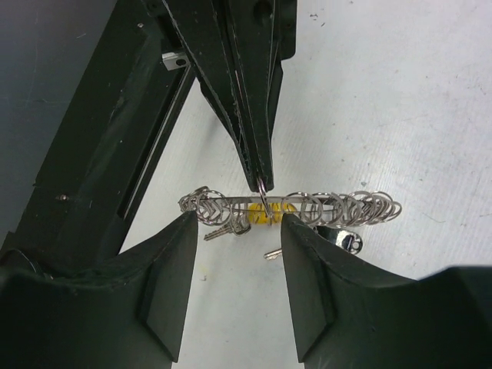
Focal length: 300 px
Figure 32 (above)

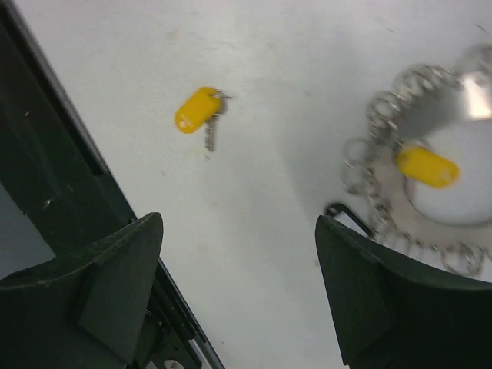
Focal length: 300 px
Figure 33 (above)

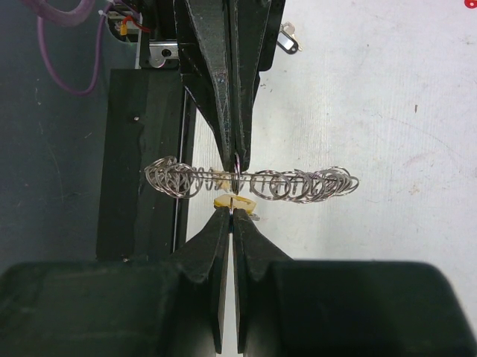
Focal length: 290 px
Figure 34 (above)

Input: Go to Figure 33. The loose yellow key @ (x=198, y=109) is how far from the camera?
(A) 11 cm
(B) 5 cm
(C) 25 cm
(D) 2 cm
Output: (C)
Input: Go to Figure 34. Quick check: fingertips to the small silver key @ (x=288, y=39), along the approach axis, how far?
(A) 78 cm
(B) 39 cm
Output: (B)
